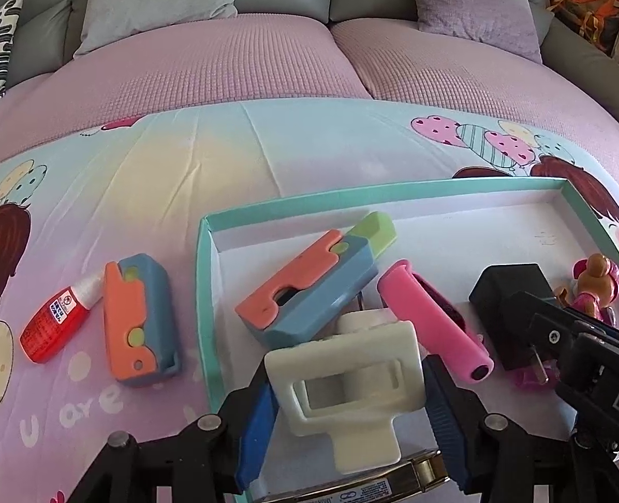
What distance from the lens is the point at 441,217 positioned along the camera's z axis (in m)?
0.201

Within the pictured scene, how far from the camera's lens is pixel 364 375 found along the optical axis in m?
0.103

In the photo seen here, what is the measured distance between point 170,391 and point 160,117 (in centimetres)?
26.4

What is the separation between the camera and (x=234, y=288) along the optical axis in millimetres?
167

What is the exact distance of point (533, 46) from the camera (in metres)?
0.575

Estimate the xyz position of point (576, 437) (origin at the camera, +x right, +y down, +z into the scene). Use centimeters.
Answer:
(6.8, 4.7, 4.9)

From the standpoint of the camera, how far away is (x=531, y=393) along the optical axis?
13.1 cm

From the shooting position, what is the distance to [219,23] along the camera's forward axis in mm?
510

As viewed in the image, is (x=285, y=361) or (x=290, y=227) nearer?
(x=285, y=361)

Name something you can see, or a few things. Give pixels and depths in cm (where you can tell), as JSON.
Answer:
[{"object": "teal-rimmed box", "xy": [203, 298], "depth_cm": 13.7}, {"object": "pink watch band", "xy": [428, 319]}, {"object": "cartoon-printed sheet", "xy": [92, 194], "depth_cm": 21.0}, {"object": "orange-and-blue folding toy", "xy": [309, 287], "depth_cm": 13.6}, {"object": "gold-edged flat tin", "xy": [351, 497], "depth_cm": 9.2}, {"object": "small red glue bottle", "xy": [53, 324]}]

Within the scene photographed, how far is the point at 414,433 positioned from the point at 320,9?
0.907 meters

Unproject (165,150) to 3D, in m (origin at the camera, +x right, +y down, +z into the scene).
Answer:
(-0.122, -0.085, 0.238)

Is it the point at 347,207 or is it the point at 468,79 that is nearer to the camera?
the point at 347,207

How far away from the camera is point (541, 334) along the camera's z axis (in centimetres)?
9.4

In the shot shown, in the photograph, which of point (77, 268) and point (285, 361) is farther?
point (77, 268)

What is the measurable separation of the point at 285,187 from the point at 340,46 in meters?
0.535

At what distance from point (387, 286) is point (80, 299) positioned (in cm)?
16.9

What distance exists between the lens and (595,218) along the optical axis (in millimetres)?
182
